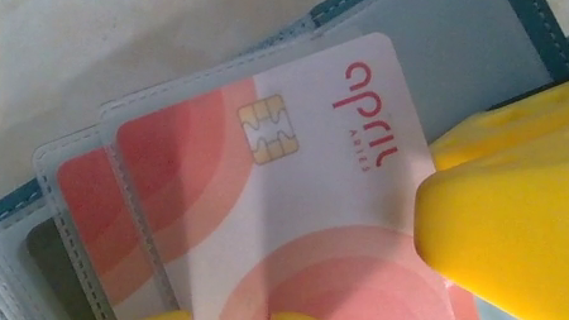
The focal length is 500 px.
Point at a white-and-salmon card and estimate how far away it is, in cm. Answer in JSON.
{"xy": [335, 175], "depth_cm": 9.2}
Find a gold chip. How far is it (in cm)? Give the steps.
Pixel: (267, 129)
Endpoints: (258, 100), (278, 158)
Size in pixels = √((278 − 258)² + (158 − 100)²) = 61 px
Physical size ≈ 1.1 cm
Depth = focal length × physical size ÷ size in pixels = 500 × 1.1 ÷ 61 = 9.0 cm
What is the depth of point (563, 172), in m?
0.067
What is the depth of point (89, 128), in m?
0.098
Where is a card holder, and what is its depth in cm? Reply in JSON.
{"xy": [449, 4], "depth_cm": 13.3}
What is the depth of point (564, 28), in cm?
19.0
